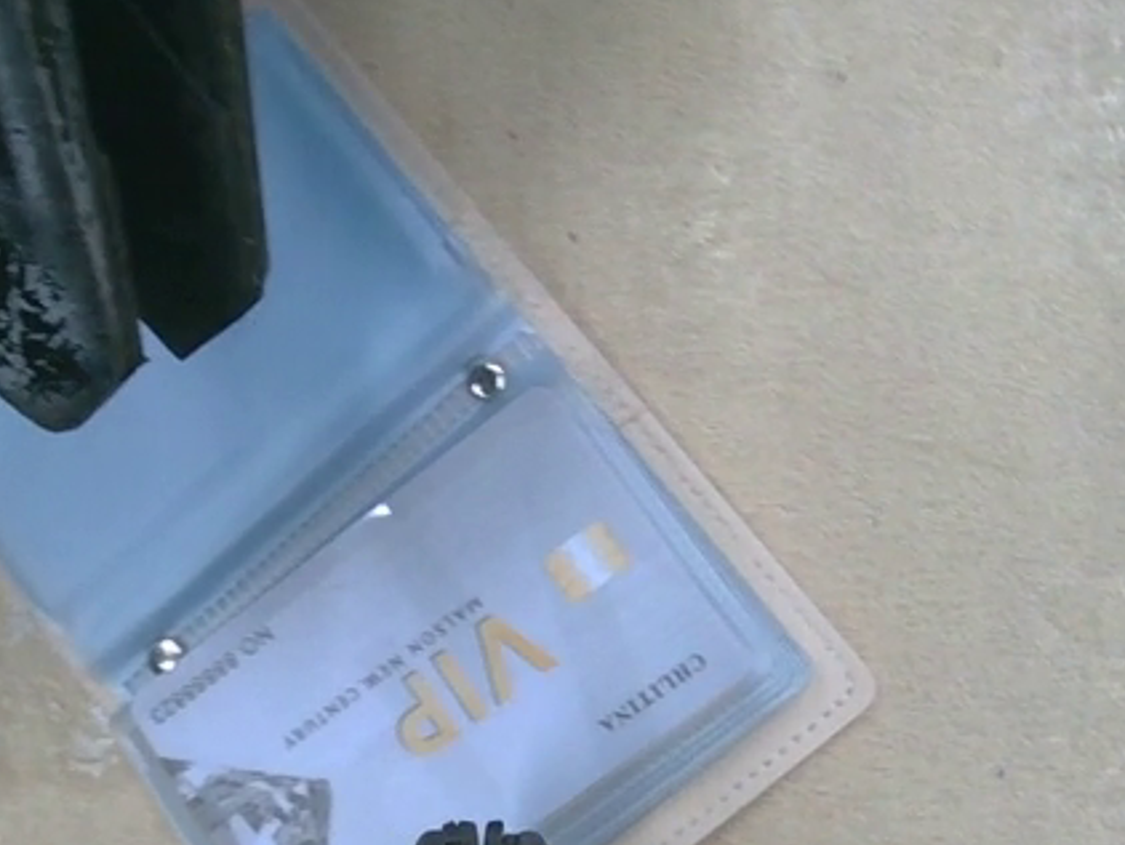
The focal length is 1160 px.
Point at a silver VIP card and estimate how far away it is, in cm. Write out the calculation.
Pixel: (475, 662)
Endpoints: (326, 548), (553, 831)
Size in the image = √((553 - 326)² + (831 - 548)²) = 363 px
Actual size ≈ 5.6 cm
Depth = focal length · actual size / size in the image = 1160 · 5.6 / 363 = 17.9 cm
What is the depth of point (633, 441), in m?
0.186
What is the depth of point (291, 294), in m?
0.189
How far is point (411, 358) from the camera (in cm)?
18.5
